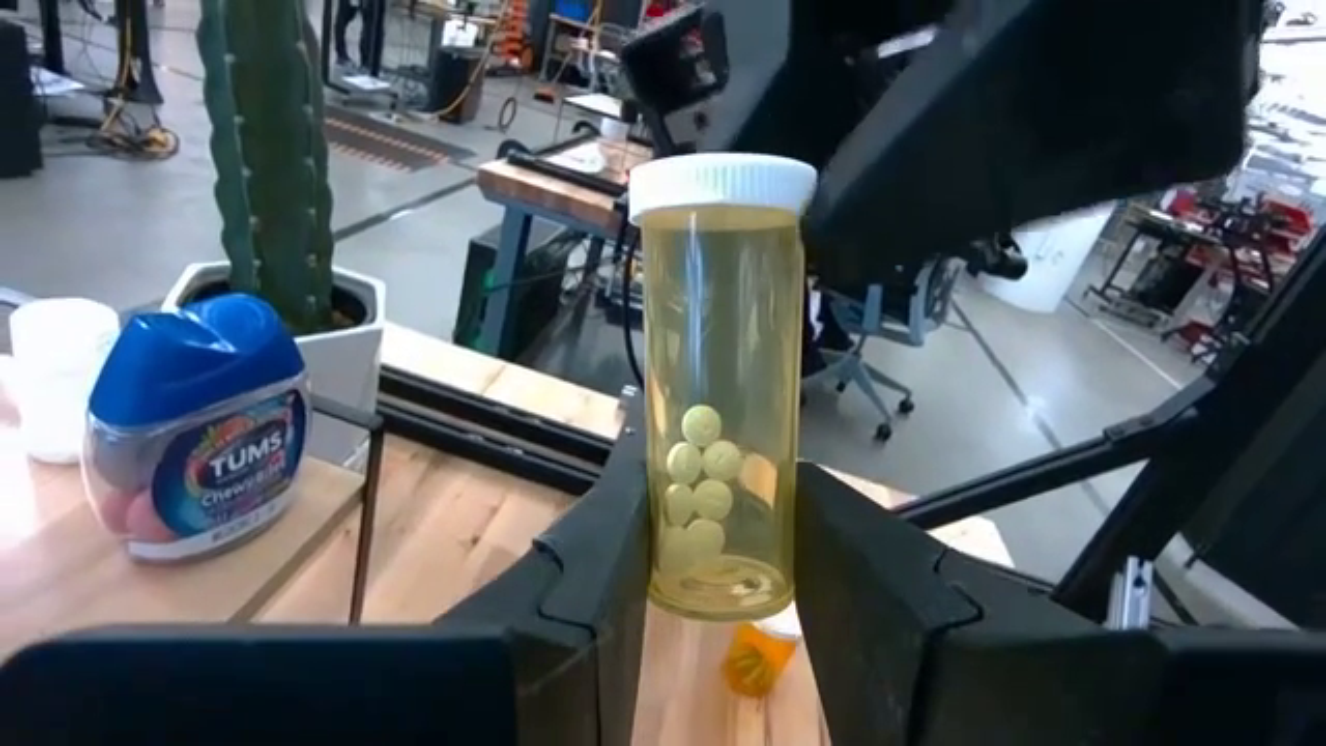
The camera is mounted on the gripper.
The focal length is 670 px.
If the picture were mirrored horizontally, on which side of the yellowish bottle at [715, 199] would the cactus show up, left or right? right
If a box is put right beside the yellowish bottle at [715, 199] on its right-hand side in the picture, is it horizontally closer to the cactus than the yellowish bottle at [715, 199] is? no
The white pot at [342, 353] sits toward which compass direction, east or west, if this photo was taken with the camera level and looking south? east
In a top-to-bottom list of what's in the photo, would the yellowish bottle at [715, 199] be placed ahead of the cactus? no
